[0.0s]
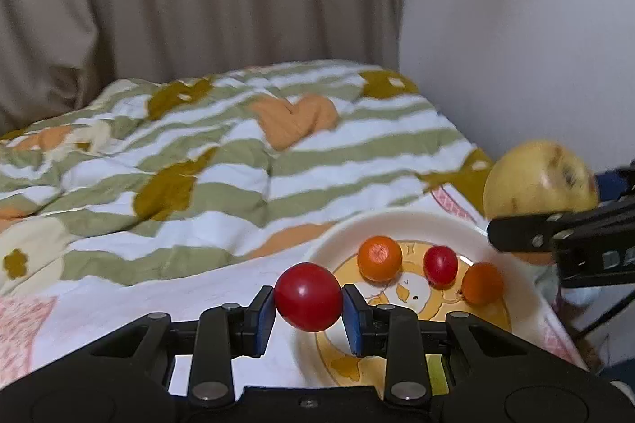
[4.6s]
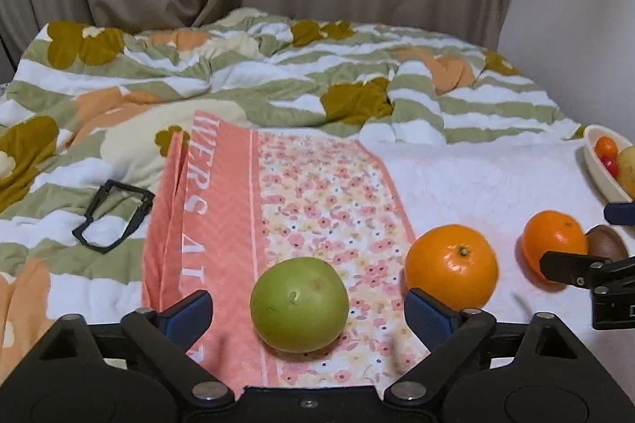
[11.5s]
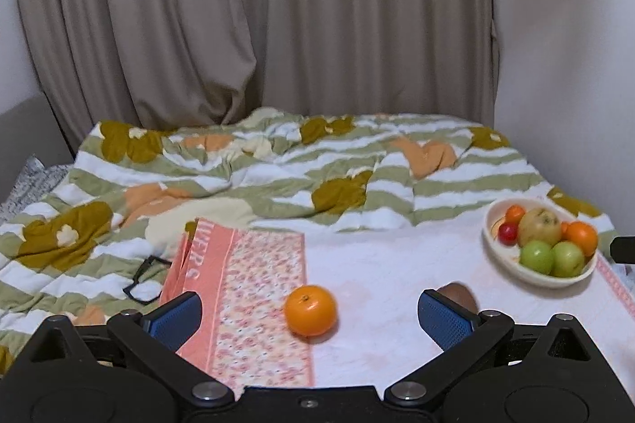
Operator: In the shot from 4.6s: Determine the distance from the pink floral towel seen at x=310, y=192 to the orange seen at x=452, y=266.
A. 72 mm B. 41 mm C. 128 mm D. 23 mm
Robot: C. 128 mm
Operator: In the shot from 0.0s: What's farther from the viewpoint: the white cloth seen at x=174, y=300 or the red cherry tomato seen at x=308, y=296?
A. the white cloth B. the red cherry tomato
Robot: A. the white cloth
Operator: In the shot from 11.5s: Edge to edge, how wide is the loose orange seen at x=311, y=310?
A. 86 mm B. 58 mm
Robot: B. 58 mm
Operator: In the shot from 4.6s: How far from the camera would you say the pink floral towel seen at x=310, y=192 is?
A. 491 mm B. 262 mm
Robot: B. 262 mm
